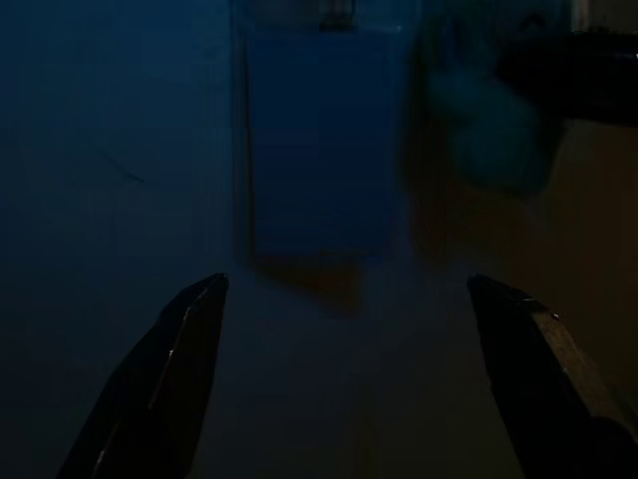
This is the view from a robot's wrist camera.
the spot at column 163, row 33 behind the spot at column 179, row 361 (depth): 6.9 cm
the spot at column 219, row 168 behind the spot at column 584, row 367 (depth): 8.8 cm
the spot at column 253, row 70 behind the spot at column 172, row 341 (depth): 7.1 cm
